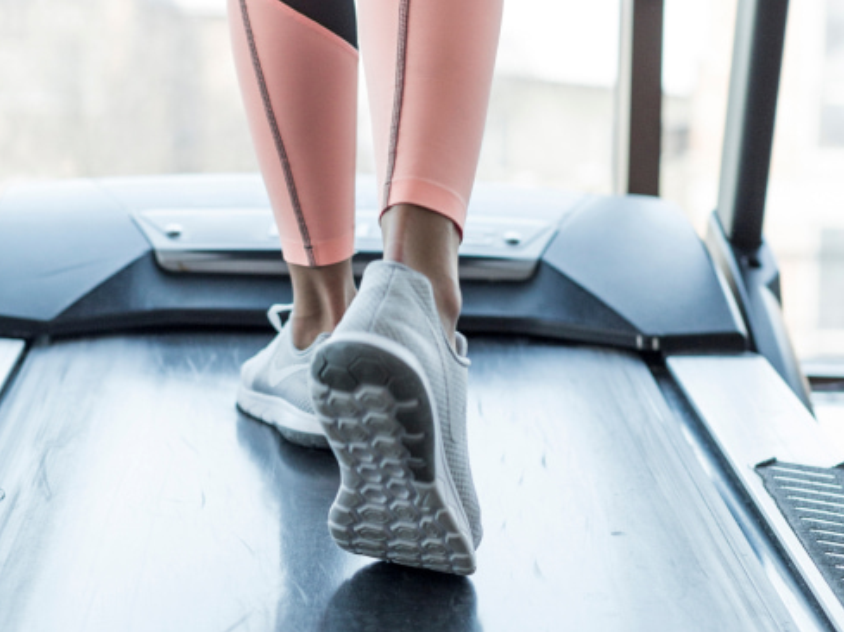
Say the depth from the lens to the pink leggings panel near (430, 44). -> Approximately 125 cm.
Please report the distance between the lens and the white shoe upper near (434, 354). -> Approximately 122 cm.
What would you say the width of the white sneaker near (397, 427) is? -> Approximately 9 cm.
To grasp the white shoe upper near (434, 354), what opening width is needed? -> Approximately 8 cm.
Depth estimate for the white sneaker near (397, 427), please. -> Approximately 119 cm.
